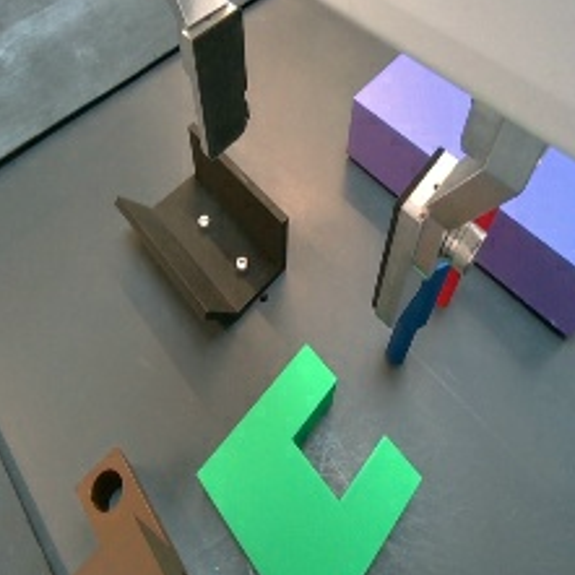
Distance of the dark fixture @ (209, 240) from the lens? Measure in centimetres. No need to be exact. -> 36 centimetres
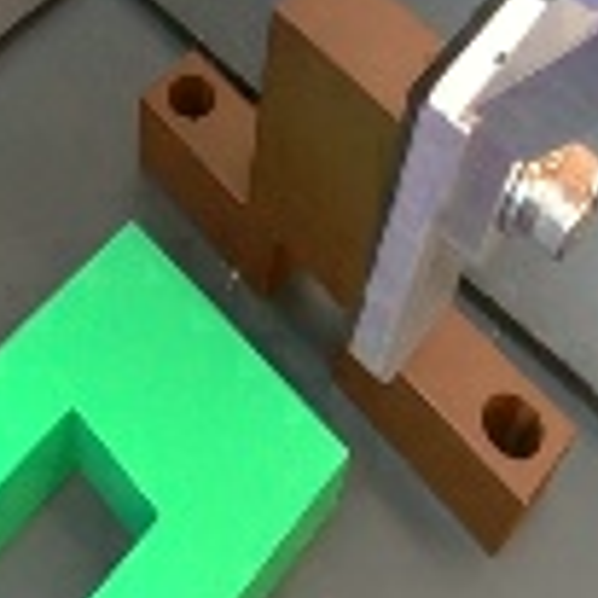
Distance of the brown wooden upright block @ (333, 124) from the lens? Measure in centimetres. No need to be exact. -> 28 centimetres
